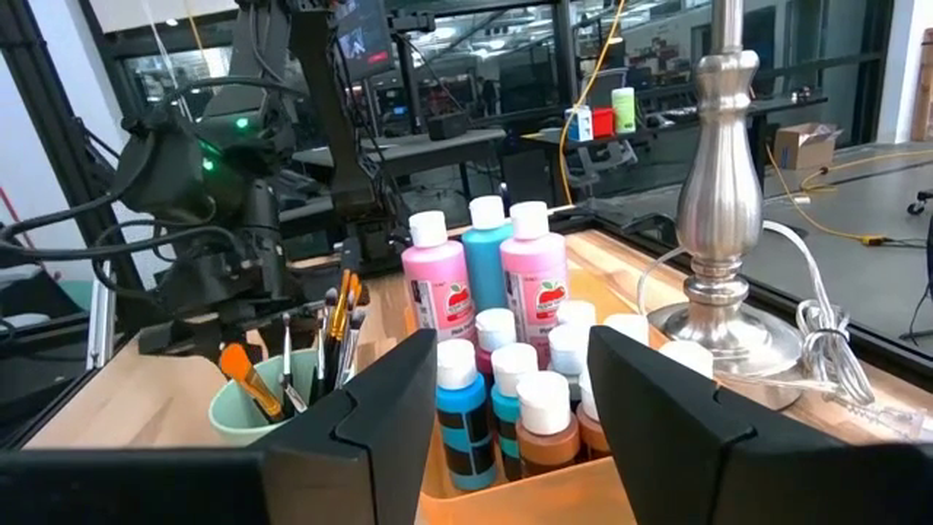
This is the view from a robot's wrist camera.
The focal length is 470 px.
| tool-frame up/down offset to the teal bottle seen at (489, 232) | 0.06 m down |
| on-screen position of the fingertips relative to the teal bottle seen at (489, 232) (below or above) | below |
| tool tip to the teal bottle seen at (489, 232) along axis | 0.27 m |
